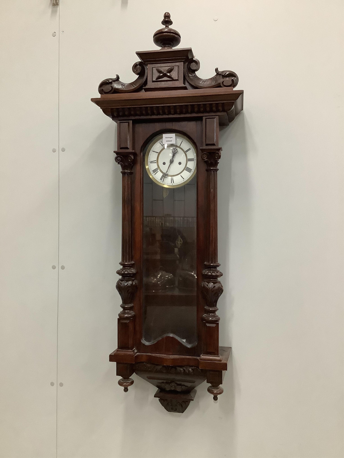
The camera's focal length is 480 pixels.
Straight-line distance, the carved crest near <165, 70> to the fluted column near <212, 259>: 0.60m.
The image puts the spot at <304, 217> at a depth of 1.59m.
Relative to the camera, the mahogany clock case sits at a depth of 1.51m.
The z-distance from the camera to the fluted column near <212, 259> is 1.46m.
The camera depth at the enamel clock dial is 1.50m.
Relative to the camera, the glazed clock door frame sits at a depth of 1.52m.
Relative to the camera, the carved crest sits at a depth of 1.47m.
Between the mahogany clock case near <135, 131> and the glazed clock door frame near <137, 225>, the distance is 0.30m.
